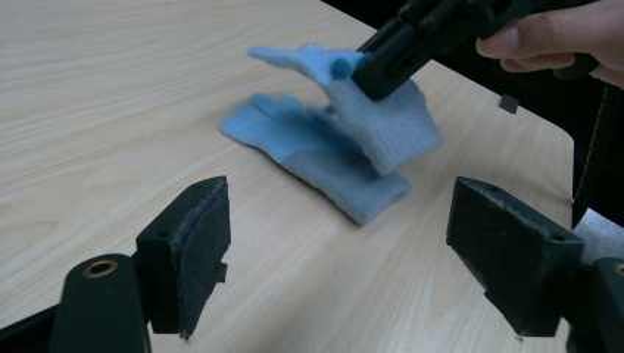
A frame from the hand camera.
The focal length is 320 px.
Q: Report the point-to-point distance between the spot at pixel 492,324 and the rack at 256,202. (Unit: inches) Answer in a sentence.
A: I can't see the rack here.
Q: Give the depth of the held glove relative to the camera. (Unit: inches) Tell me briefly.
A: 7.1 inches from the camera.
